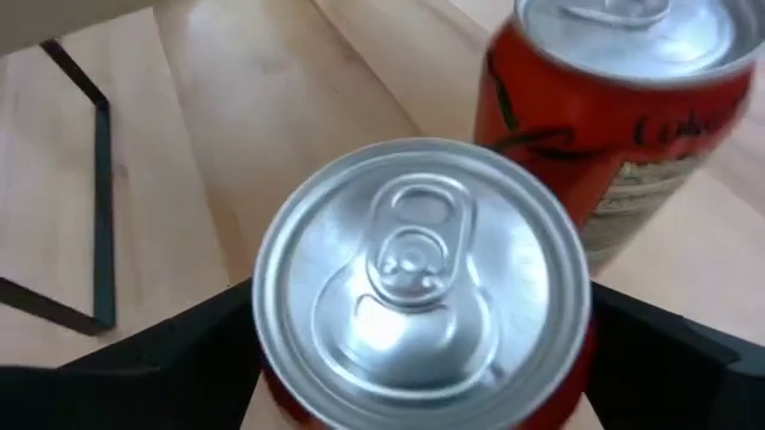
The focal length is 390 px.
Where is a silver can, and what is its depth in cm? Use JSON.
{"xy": [421, 281], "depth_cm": 7.2}
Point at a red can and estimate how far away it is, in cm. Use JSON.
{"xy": [617, 77], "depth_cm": 8.2}
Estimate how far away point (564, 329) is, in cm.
6.8
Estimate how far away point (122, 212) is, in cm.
24.8
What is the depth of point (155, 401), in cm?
5.9
